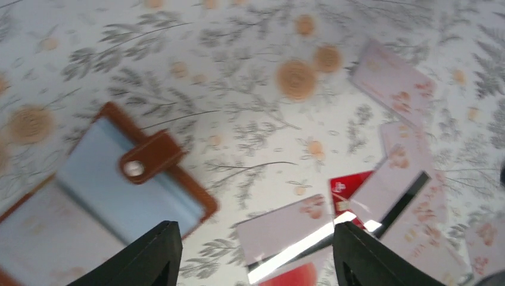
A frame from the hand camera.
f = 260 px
Would the centre of the photo get closer to the red card seen at (x=344, y=185) if the red card seen at (x=344, y=185) were nudged slightly leftward? Format: JSON
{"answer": "yes"}

Judged from the camera's view, is the sentence 'the pinkish card seen at (x=392, y=81) is not on the gripper's right' false or true? Format: JSON
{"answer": "false"}

Suppose a sheet of paper hides the photo's right half. Would most of the red card seen at (x=344, y=185) be hidden? Format: JSON
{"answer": "yes"}

